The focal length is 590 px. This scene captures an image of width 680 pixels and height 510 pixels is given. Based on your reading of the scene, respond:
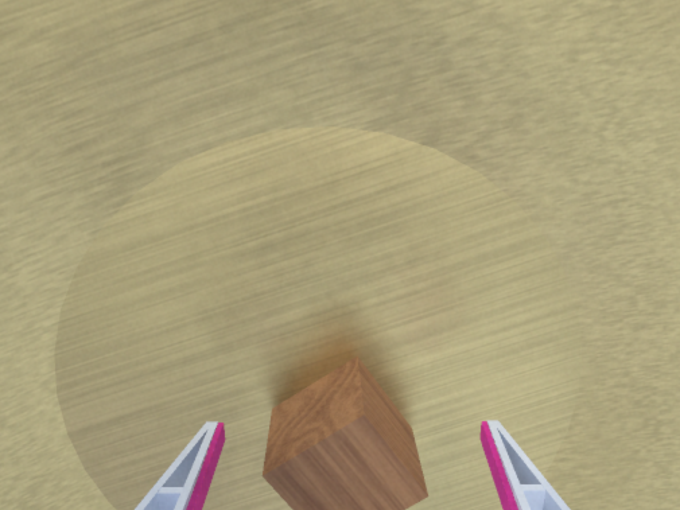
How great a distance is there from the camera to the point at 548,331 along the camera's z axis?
0.166 metres

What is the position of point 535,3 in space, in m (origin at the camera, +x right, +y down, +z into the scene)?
(0.042, -0.054, 0.127)

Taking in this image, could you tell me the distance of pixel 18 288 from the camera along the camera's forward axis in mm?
154

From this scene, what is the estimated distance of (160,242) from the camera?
15.5 cm

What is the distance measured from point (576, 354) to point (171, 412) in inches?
4.68

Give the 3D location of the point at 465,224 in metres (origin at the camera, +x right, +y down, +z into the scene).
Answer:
(0.033, -0.008, 0.155)

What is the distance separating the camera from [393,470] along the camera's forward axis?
143mm

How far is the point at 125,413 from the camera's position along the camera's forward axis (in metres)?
0.170

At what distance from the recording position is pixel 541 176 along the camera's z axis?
14.9cm

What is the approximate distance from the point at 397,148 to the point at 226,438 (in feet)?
0.318

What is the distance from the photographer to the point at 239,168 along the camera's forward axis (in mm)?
150

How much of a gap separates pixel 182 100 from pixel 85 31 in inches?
0.91

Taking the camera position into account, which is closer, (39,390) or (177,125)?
(177,125)

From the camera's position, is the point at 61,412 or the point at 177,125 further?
the point at 61,412

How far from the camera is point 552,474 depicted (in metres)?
0.181

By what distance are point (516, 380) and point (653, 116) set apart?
8.0cm
